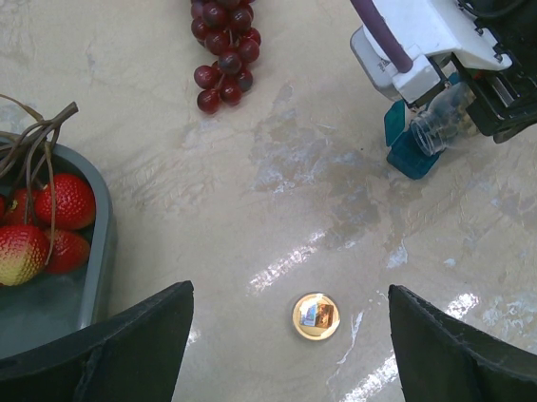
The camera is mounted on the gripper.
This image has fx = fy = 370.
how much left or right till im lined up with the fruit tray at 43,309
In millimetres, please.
left: 201 mm
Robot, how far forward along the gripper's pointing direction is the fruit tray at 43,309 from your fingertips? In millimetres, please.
roughly 67 mm
